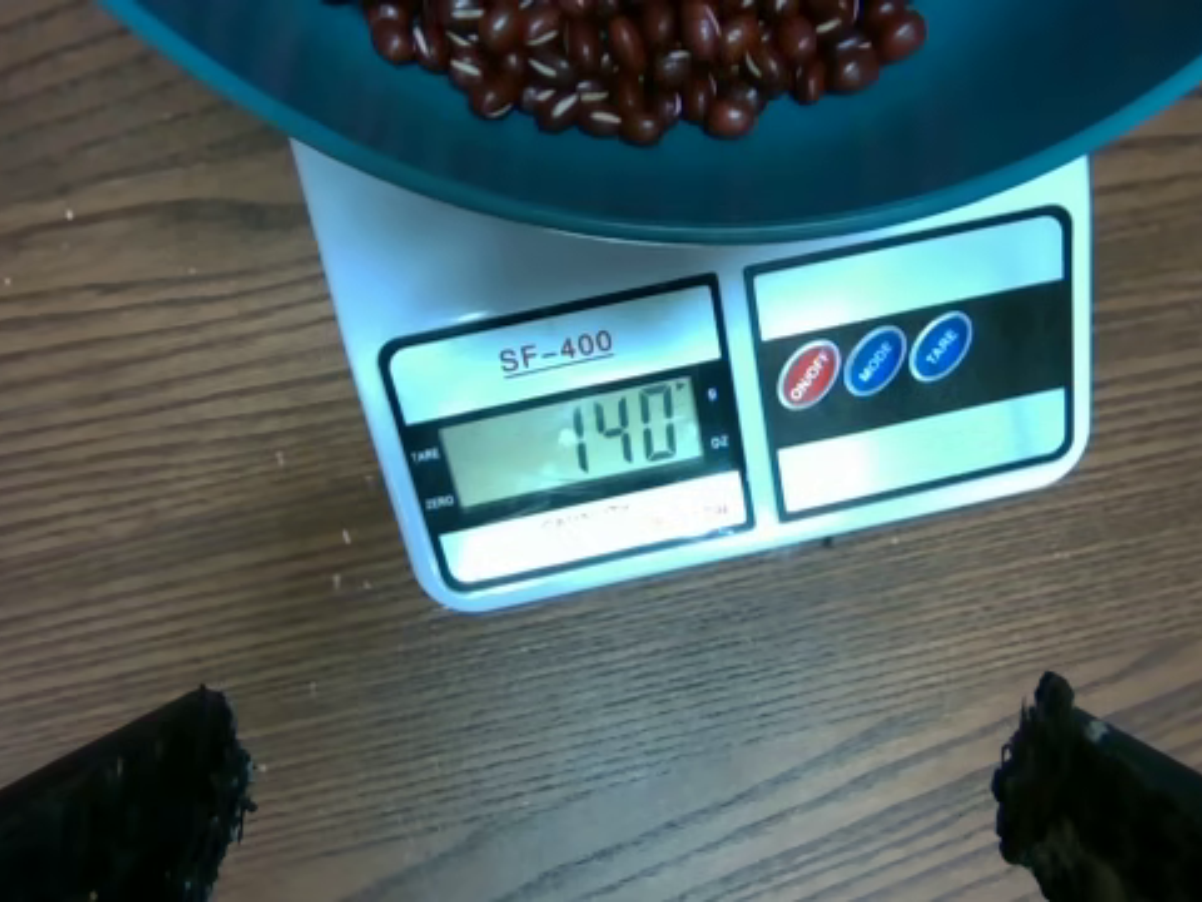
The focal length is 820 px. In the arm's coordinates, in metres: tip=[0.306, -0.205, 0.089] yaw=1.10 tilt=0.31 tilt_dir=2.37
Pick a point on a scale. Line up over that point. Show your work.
Scale: pixel (915, 464)
Where the gripper would land: (603, 544)
Offset right in the picture ≈ 0.069 m
Offset up in the picture ≈ 0.018 m
Picture right, in the arm's axes = (cos(yaw), sin(yaw)) = (cos(1.10), sin(1.10)) = (0.454, 0.891)
Picture up, in the arm's axes = (-sin(yaw), cos(yaw)) = (-0.891, 0.454)
Move = offset right × picture right + offset up × picture up = 0.069 × (0.454, 0.891) + 0.018 × (-0.891, 0.454) = (0.015, 0.070) m
Target = tip + move = (0.306, -0.205) + (0.015, 0.070) = (0.321, -0.135) m
Length of the move = √(0.015² + 0.070²) = 0.072 m
Lined up to begin with (within 0.02 m)? 0.072 ≥ 0.02, so no
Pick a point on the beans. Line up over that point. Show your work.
Beans: pixel (639, 46)
Where the gripper would land: (603, 544)
Offset right in the picture ≈ 0.003 m
Offset up in the picture ≈ 0.091 m
Picture right, in the arm's axes = (cos(yaw), sin(yaw)) = (cos(1.10), sin(1.10)) = (0.454, 0.891)
Picture up, in the arm's axes = (-sin(yaw), cos(yaw)) = (-0.891, 0.454)
Move = offset right × picture right + offset up × picture up = 0.003 × (0.454, 0.891) + 0.091 × (-0.891, 0.454) = (-0.080, 0.044) m
Target = tip + move = (0.306, -0.205) + (-0.080, 0.044) = (0.226, -0.161) m
Length of the move = √((-0.080)² + 0.044²) = 0.091 m
Lined up to begin with (within 0.02 m)? 0.091 ≥ 0.02, so no
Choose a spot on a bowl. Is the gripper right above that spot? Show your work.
Bowl: pixel (214, 71)
Where the gripper would land: (603, 544)
Offset right in the picture ≈ -0.041 m
Offset up in the picture ≈ 0.071 m
Picture right, in the arm's axes = (cos(yaw), sin(yaw)) = (cos(1.10), sin(1.10)) = (0.454, 0.891)
Picture up, in the arm's axes = (-sin(yaw), cos(yaw)) = (-0.891, 0.454)
Move = offset right × picture right + offset up × picture up = -0.041 × (0.454, 0.891) + 0.071 × (-0.891, 0.454) = (-0.082, -0.004) m
Target = tip + move = (0.306, -0.205) + (-0.082, -0.004) = (0.224, -0.209) m
Length of the move = √((-0.082)² + (-0.004)²) = 0.082 m
Lined up (within 0.02 m)? 0.082 ≥ 0.02, so no
